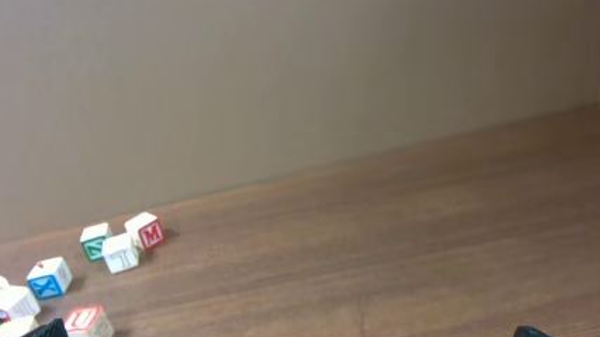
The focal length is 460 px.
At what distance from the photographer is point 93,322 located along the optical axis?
1.240 feet

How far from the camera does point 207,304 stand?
1.363 ft

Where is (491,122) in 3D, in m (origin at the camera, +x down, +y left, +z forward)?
(-0.064, -0.267, 0.646)

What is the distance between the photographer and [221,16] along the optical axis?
548 millimetres

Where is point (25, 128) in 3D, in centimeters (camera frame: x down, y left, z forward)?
(-5.1, 35.1, 57.2)

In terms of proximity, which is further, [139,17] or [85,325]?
[139,17]

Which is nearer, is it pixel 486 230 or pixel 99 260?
pixel 486 230

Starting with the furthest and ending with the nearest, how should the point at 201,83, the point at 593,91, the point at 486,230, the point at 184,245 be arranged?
the point at 593,91 > the point at 201,83 > the point at 184,245 > the point at 486,230

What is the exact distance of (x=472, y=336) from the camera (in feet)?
1.065

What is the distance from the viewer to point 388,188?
1.798 feet

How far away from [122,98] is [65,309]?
262 mm

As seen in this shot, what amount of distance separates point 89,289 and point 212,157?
229 millimetres

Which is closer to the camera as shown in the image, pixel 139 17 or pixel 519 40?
pixel 139 17

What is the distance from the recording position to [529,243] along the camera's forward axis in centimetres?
40.6

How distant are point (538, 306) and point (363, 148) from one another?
0.341 metres

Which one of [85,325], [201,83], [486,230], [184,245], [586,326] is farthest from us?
[201,83]

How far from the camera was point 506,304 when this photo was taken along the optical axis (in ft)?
1.136

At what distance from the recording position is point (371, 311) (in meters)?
0.368

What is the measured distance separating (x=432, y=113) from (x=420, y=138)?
0.125ft

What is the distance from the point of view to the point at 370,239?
1.509 ft

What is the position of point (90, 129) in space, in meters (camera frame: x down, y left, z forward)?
(-0.050, 0.271, 0.583)

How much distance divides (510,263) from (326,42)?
336mm

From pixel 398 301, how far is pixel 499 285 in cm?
8.1
